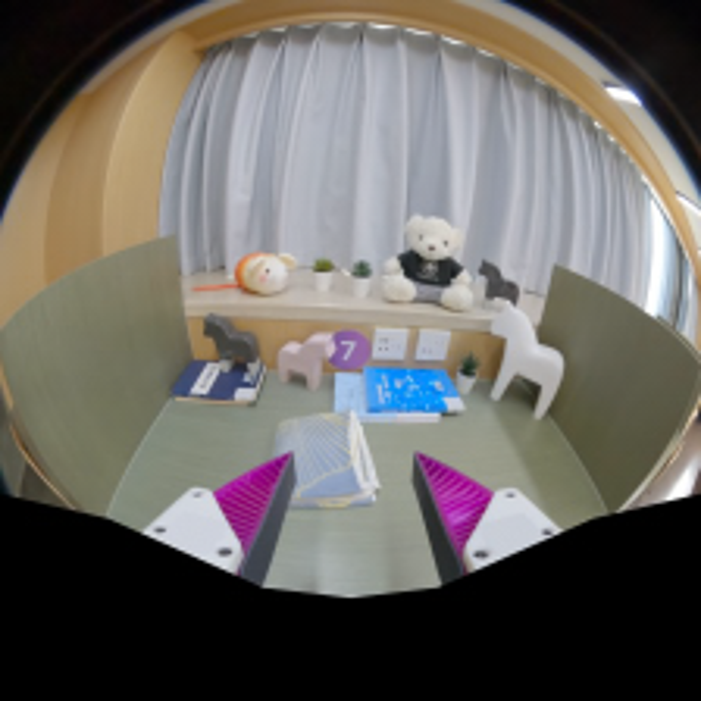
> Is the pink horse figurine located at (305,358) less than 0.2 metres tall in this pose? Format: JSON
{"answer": true}
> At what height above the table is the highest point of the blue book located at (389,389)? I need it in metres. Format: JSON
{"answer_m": 0.029}
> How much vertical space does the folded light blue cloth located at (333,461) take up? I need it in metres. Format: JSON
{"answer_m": 0.028}
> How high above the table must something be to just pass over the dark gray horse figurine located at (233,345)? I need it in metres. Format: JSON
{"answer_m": 0.179}
